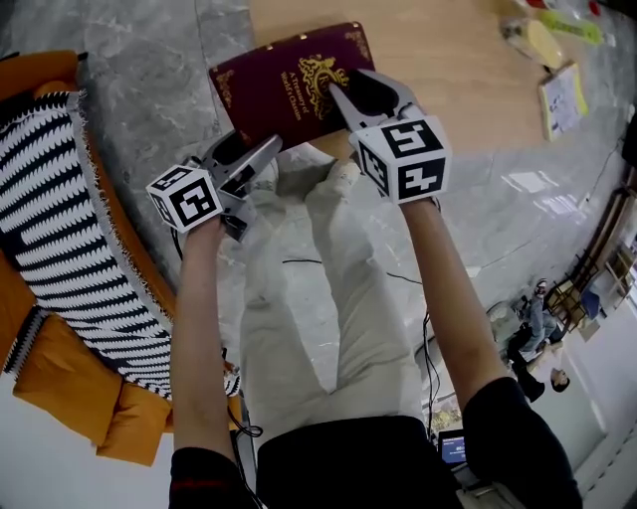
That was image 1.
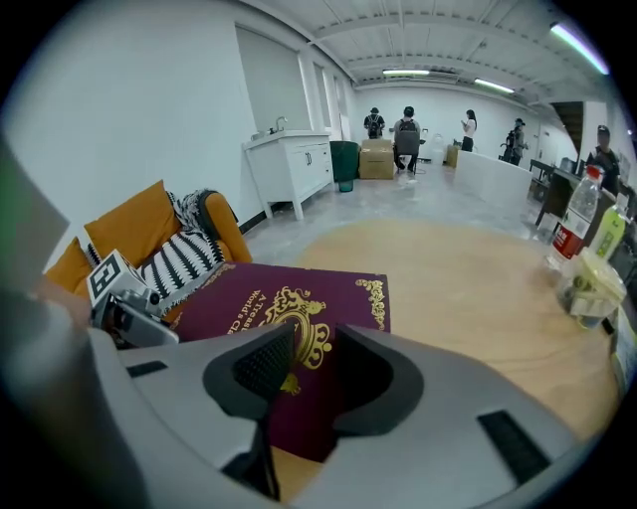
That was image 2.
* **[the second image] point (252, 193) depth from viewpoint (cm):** 143
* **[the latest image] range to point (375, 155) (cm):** 212
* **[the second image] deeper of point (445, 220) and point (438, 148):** point (438, 148)
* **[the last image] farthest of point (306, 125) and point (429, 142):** point (429, 142)
